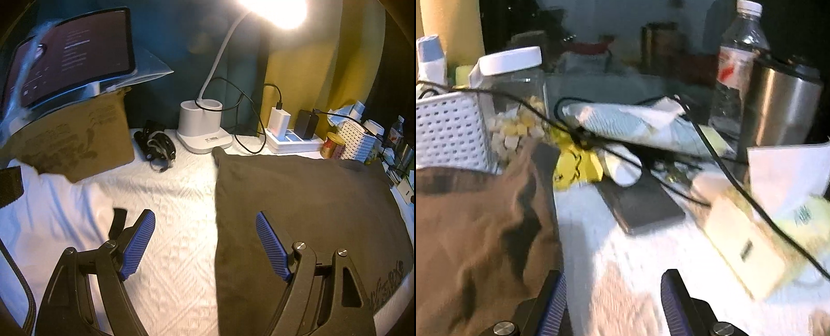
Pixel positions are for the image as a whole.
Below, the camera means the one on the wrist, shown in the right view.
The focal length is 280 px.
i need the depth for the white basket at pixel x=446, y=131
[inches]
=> approximately 9.3 inches
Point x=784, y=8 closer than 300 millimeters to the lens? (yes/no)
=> no
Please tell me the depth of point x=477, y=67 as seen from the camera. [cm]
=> approximately 23.7 centimeters
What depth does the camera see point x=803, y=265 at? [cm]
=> approximately 16.7 centimeters
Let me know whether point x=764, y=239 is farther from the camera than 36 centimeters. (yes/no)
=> no
